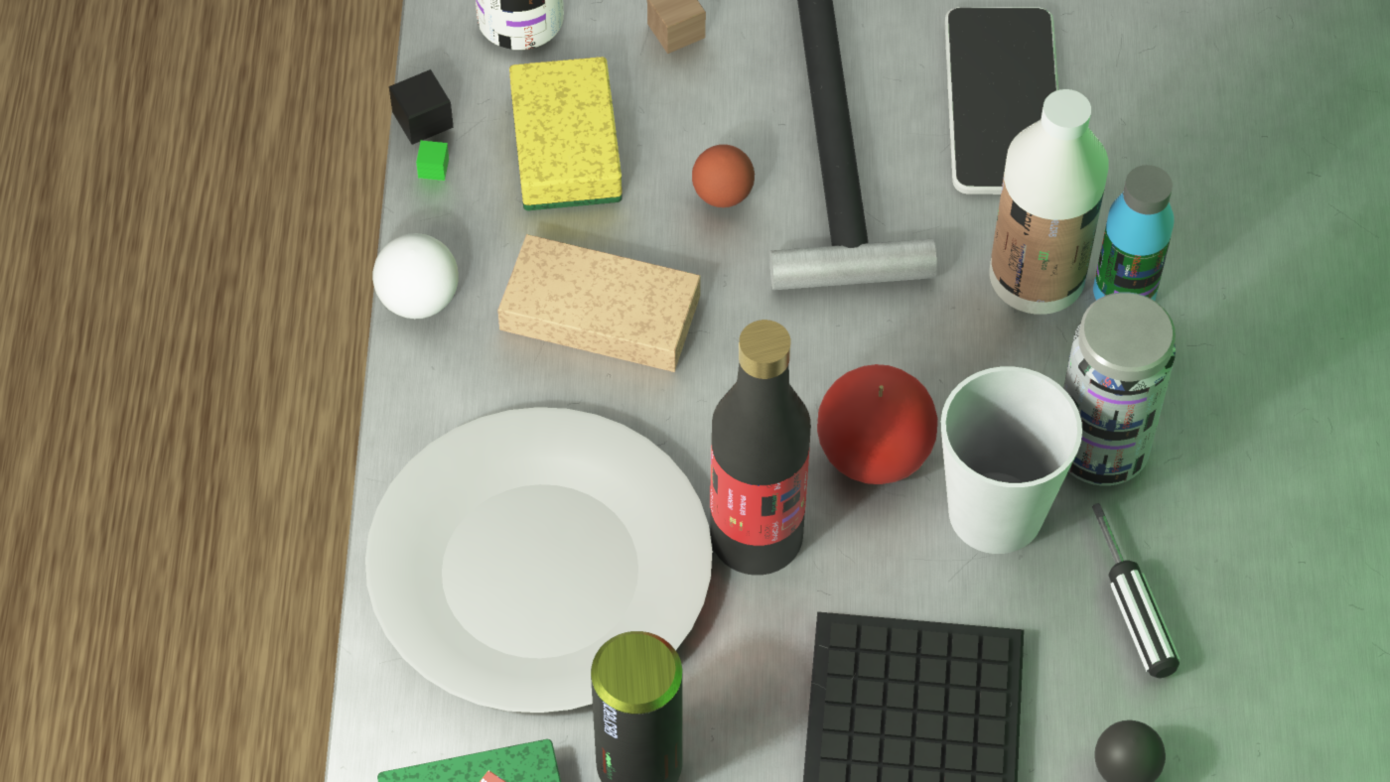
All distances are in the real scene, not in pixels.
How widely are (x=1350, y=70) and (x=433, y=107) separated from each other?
648 millimetres

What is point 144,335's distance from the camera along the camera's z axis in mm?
2939

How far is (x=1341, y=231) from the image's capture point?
206.2 cm

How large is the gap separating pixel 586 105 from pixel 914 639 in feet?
1.496

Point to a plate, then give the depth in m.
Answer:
(534,555), 1.924 m

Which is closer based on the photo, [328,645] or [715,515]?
[715,515]

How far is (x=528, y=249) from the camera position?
202.1 centimetres

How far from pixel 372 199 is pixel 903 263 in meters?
1.112

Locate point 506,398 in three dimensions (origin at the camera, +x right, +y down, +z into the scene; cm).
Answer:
(-12.4, 0.5, 199.0)

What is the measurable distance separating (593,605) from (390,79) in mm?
1306

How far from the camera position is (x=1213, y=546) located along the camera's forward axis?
1.934 m

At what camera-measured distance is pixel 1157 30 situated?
2152mm

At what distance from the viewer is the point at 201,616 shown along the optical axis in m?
2.779

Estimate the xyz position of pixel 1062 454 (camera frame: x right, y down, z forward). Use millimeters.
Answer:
(230, 39, 1886)

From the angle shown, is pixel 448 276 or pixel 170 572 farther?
pixel 170 572

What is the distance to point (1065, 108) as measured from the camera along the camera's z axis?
188.4 centimetres

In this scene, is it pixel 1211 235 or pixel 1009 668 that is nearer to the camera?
pixel 1009 668

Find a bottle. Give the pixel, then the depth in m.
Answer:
(1048, 207), 1.921 m

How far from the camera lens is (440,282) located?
1.985 meters
